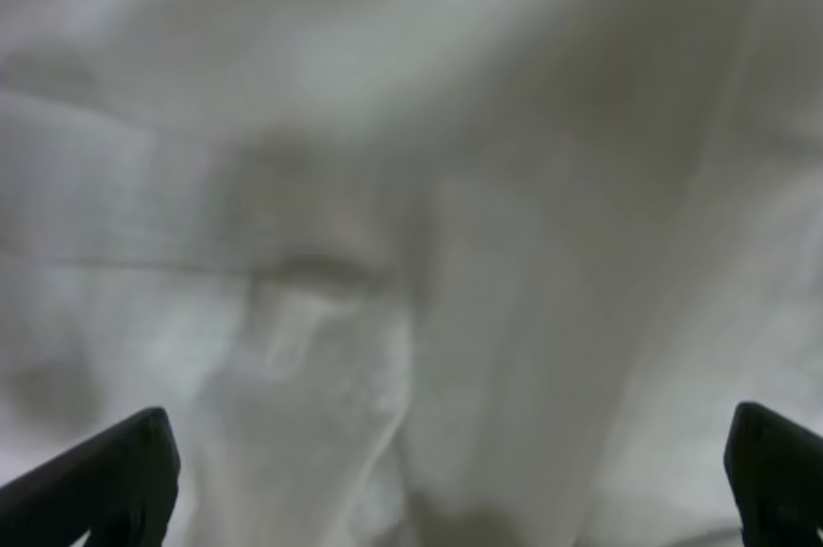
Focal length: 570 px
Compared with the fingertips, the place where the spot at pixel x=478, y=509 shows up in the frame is lower.
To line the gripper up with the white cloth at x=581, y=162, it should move 0.036 m to the right and 0.019 m up.
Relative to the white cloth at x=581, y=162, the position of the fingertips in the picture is lower.
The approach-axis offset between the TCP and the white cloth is 0.084 m.
